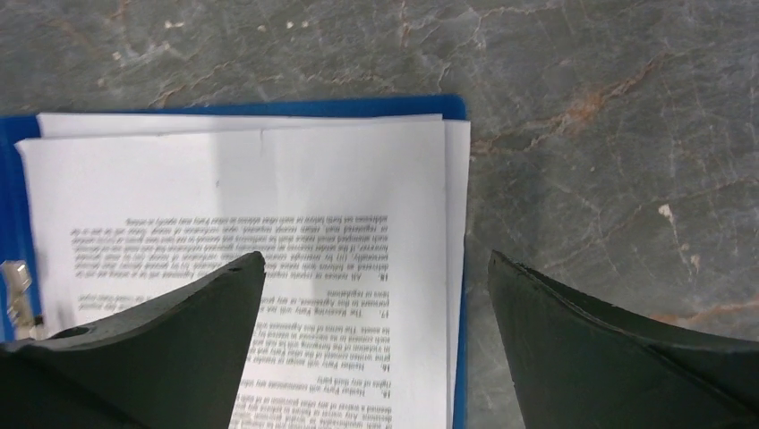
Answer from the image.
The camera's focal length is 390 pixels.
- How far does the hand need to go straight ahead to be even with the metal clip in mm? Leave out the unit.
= 6
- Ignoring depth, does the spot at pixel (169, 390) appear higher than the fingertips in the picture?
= no
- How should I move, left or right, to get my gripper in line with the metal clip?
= left
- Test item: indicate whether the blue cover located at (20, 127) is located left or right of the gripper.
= left
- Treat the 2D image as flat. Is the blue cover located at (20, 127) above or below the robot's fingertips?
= above
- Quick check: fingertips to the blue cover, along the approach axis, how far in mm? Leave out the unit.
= 81
